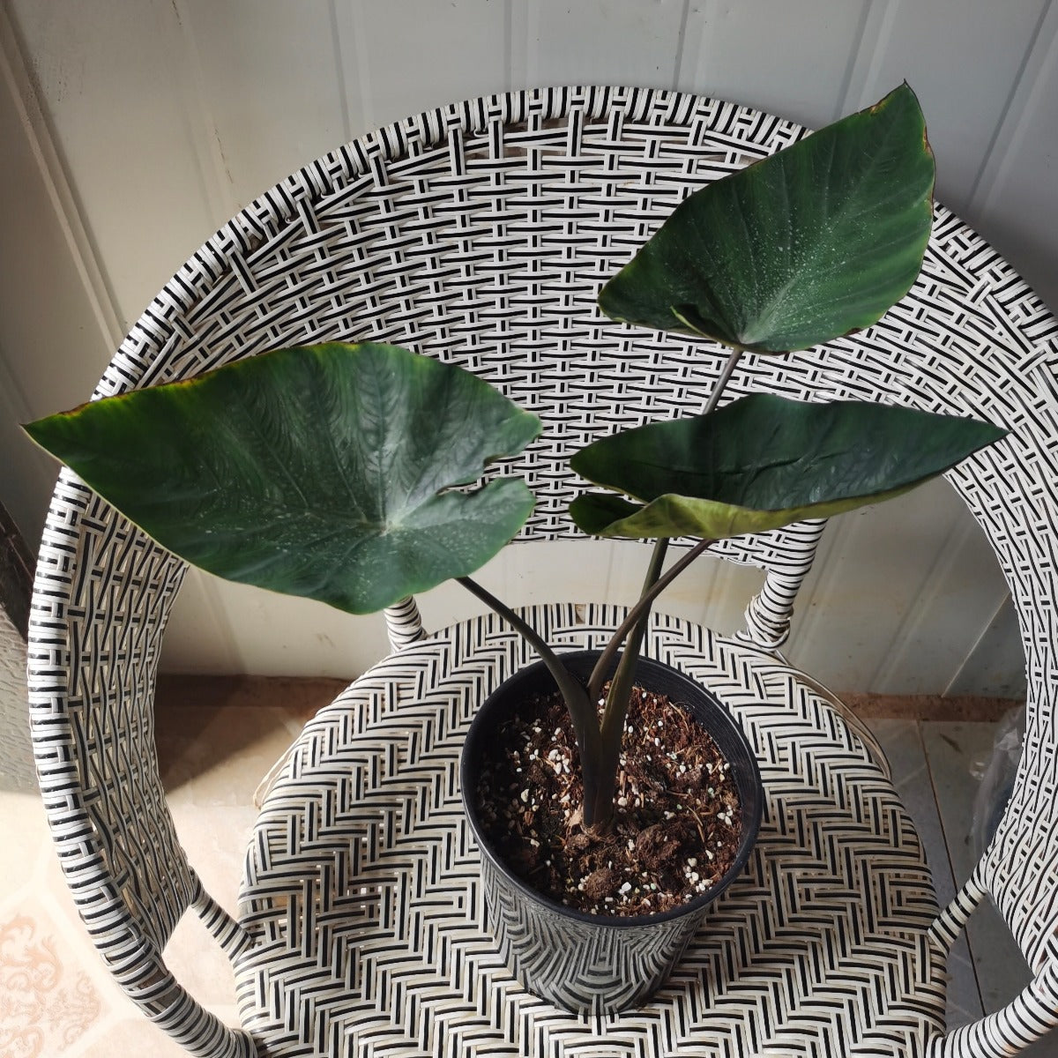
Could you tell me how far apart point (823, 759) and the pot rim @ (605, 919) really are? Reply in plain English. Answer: Looks like 27.0 centimeters.
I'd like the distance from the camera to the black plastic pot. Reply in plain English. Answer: Close to 83.1 centimeters.
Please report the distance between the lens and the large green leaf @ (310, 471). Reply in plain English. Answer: Its depth is about 70.4 centimeters.
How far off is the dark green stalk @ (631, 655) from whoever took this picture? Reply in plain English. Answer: Around 78.7 centimeters.
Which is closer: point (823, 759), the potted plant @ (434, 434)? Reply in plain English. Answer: The potted plant @ (434, 434) is in front.
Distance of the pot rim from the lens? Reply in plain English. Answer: It's 80.6 centimeters away.
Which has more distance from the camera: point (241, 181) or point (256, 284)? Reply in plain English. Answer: That would be point (241, 181).
